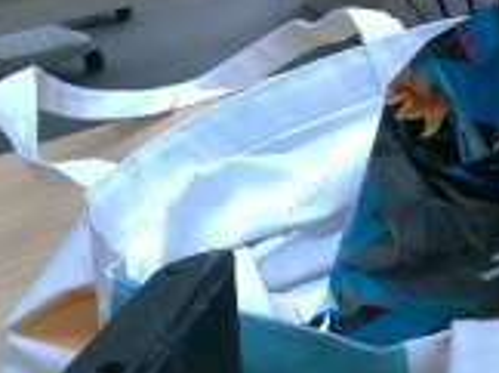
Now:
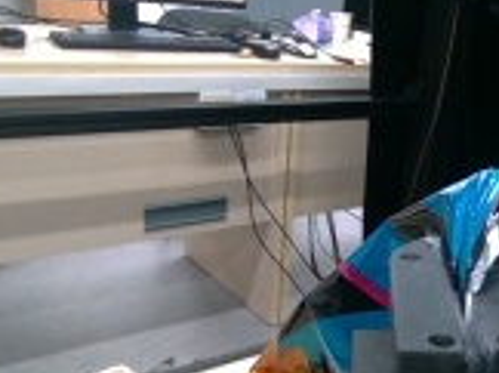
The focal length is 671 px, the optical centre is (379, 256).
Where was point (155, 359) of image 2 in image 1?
hidden
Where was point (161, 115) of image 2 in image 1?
out of view
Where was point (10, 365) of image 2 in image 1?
hidden
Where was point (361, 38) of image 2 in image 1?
out of view
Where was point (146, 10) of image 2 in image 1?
out of view
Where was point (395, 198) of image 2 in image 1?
out of view
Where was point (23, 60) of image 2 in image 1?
out of view
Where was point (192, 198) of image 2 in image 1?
out of view
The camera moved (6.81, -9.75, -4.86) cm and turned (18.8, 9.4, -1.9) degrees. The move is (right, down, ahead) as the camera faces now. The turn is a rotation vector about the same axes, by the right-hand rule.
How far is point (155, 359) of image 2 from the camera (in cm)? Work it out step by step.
In image 1: hidden, so can't triangulate
Depth by eye ≈ 169.6 cm
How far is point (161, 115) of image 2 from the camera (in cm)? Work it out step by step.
In image 1: out of view, so can't triangulate
Depth by eye ≈ 117.1 cm
